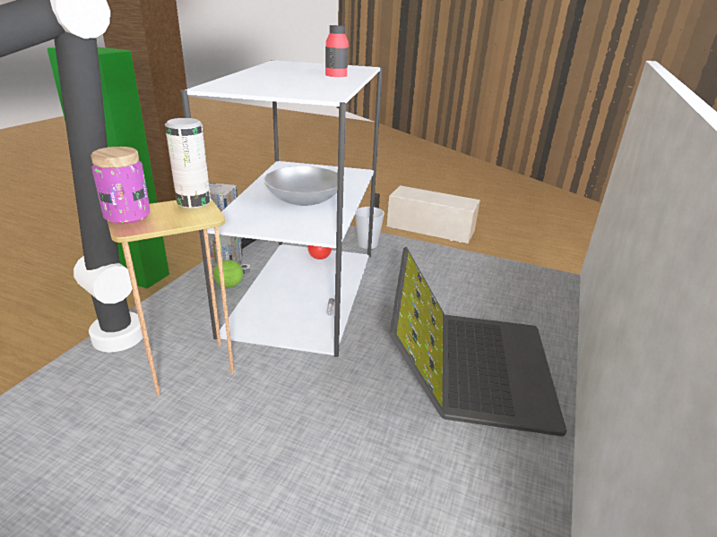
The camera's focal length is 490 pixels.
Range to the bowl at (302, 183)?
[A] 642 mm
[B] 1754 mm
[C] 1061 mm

[C] 1061 mm

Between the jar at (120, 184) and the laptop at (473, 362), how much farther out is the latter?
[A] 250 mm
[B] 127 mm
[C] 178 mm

[A] 250 mm

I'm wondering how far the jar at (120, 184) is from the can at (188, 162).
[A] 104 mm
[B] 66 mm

[A] 104 mm

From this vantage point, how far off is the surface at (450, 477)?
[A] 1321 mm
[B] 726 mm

[B] 726 mm

